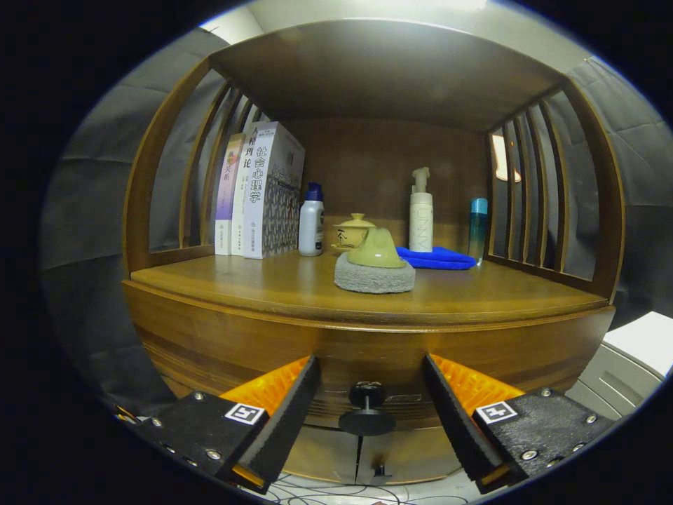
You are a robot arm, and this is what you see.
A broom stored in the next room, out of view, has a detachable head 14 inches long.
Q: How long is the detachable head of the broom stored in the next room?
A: The broom's detachable head is 14 inches long.
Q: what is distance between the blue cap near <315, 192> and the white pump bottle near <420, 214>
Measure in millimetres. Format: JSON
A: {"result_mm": 189}
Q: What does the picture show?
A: It shows a fisheye view of a gripper in front of a wooden shelf holding books, bottles and other household items.
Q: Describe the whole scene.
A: A wooden shelf with slatted sides holds upright books, several bottles, a small lidded pot, a blue cloth and a grey brush-like item with a pale green handle. Two black and orange gripper fingers reach in from the bottom of the view. Dark grey sheeting hangs around the shelf, and cables lie on the floor below.
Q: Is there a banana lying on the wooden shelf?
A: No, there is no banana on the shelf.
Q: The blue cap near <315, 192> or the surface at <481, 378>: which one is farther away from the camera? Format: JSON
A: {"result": "blue cap near <315, 192>"}
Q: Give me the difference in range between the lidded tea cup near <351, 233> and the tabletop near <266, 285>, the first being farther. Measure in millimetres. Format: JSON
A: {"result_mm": 168}
